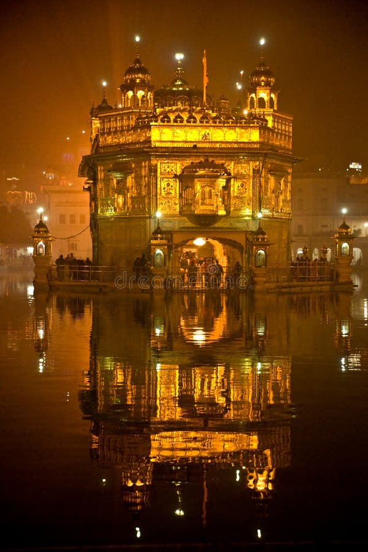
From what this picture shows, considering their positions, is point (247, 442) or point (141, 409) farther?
point (141, 409)

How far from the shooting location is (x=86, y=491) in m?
6.75

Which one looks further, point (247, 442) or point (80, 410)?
point (80, 410)

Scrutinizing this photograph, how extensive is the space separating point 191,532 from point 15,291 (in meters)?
35.4

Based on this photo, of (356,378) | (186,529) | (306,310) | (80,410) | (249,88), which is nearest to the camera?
(186,529)

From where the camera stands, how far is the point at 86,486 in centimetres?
688

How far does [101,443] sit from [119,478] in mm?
1271

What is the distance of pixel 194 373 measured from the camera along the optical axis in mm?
13016

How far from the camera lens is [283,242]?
4541 centimetres

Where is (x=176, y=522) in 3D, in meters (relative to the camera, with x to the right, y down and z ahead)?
(-0.05, 1.75, 6.08)

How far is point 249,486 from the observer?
688 cm

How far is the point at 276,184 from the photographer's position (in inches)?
1762

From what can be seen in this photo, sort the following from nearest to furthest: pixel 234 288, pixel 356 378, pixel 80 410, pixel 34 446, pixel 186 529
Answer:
1. pixel 186 529
2. pixel 34 446
3. pixel 80 410
4. pixel 356 378
5. pixel 234 288

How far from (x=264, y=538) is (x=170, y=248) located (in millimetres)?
35884

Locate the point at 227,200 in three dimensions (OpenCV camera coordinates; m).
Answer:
(2.18, -3.73, 42.50)

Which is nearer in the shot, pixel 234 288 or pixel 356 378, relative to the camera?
pixel 356 378

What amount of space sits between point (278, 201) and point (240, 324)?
24254mm

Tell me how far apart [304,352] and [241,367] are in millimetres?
2329

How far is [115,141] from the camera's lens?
146ft

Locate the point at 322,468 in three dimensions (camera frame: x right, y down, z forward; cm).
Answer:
(120, 167, 743)

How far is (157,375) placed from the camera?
12.9m

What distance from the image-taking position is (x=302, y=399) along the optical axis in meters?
10.8

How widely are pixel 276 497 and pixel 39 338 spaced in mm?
12090
